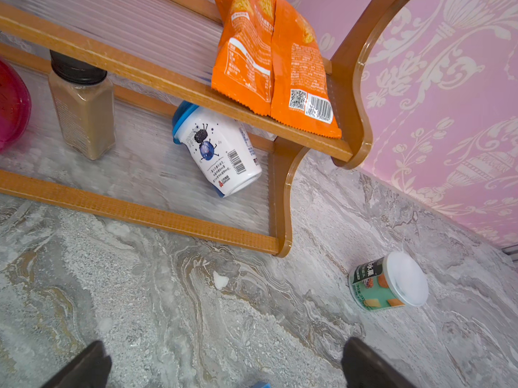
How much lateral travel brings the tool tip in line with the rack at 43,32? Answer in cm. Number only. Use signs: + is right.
-12.0
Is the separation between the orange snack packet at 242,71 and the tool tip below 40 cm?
yes
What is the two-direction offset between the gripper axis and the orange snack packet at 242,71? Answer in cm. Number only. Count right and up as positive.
1.2, 9.5
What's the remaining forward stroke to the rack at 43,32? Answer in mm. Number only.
128
